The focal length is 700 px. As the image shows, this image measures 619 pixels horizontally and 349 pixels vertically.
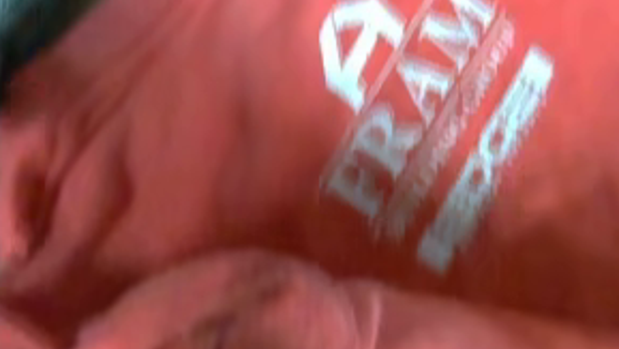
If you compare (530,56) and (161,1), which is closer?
(161,1)

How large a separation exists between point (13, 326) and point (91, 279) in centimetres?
2.7

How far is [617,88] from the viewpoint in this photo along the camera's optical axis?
0.305 meters

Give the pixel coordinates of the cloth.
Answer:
(253, 332)

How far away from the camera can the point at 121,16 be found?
238 millimetres

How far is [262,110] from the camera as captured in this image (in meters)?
0.255

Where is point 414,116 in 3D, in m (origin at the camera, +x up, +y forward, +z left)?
(0.023, 0.274, -0.041)

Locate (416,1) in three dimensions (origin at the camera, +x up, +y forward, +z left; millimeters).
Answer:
(68, 274, -42)

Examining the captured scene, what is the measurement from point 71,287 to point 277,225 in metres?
0.074

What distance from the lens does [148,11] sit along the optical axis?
0.790 ft

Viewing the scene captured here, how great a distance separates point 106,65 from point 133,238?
59 mm

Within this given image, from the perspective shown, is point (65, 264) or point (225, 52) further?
point (225, 52)

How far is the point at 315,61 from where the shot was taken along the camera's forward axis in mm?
261

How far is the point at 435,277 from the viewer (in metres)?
0.278

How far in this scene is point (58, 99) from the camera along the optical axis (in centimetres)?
22.8

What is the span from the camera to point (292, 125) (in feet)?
0.848

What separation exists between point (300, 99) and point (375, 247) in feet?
0.209

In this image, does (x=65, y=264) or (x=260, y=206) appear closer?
(x=65, y=264)
